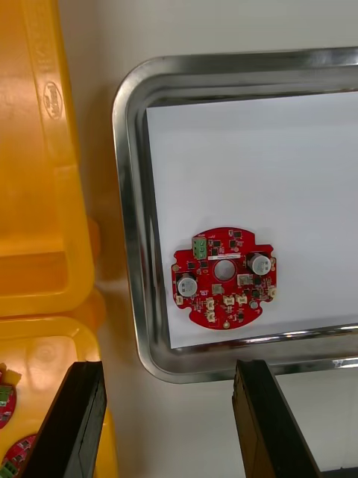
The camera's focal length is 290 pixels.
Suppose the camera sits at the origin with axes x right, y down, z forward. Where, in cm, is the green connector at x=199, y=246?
(2.3, 1.3, 24.9)

